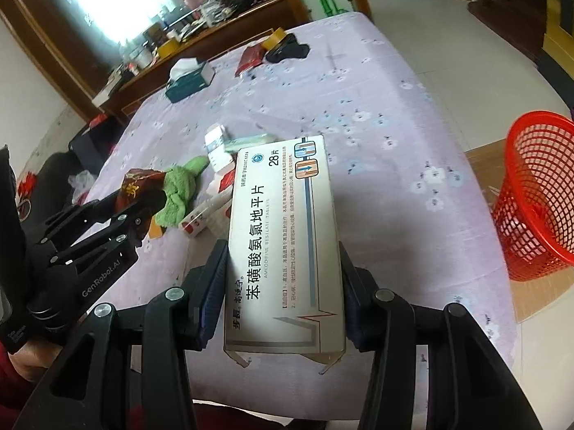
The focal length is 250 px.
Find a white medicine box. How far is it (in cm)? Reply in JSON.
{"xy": [286, 246], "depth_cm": 10.0}
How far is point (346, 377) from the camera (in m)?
0.162
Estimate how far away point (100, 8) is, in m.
1.010
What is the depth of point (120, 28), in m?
1.088
